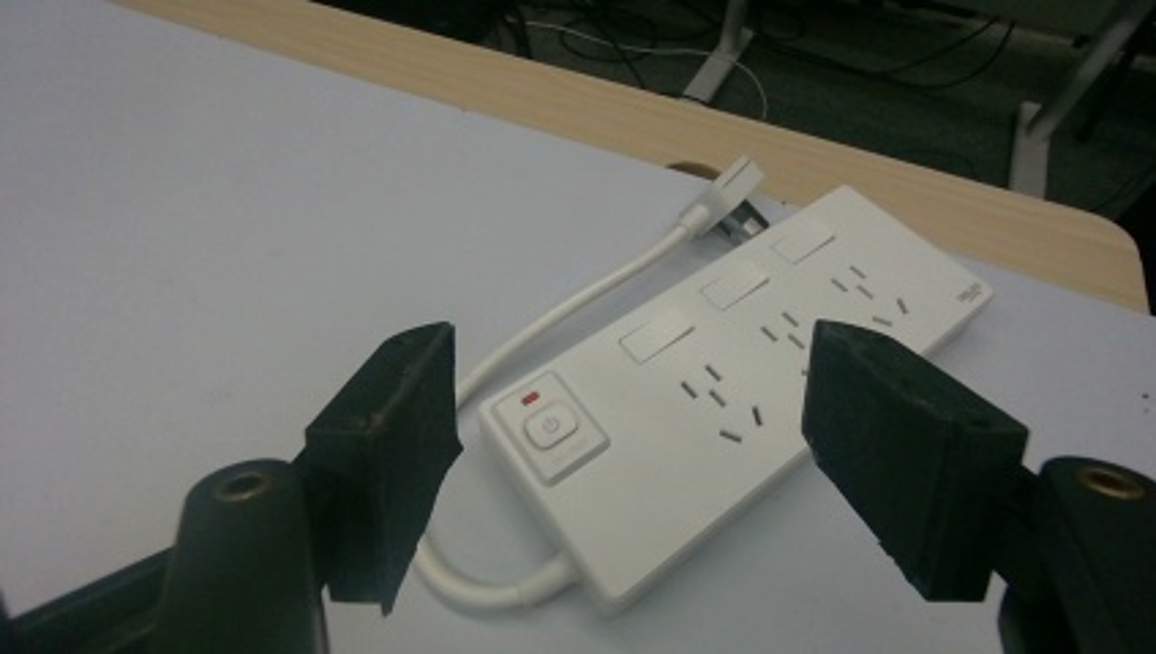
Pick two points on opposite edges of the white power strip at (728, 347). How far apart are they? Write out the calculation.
Physical span ≈ 8.6 cm
Endpoints: (683, 280), (802, 459)
Span in pixels = √((802 − 683)² + (459 − 280)²) = 215 px
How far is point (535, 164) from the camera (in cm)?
33.7
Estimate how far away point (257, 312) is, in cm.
27.4
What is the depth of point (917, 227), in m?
0.34
